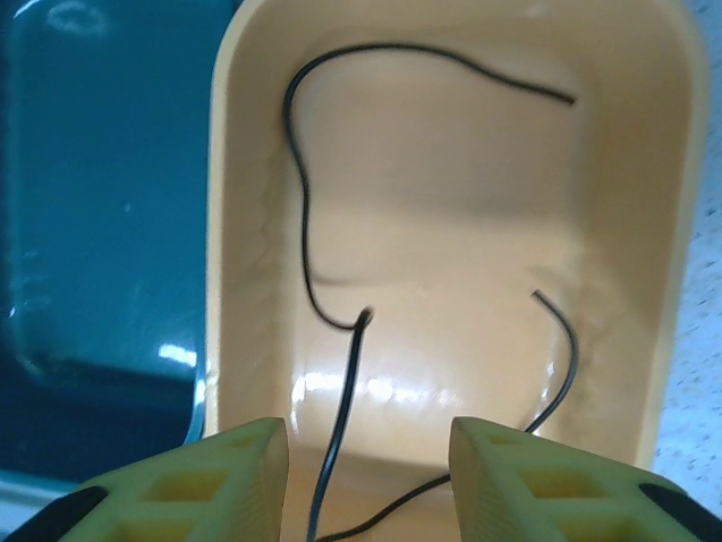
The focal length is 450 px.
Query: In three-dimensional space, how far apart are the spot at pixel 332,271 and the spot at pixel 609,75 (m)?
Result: About 0.145 meters apart.
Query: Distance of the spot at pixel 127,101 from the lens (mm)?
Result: Around 229 millimeters.
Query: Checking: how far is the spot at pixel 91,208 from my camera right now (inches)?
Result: Close to 9.4 inches.
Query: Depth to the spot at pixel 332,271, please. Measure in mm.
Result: Looks like 222 millimeters.
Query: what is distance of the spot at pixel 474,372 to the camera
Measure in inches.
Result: 8.6 inches from the camera.
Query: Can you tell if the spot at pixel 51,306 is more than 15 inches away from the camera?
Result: Nope
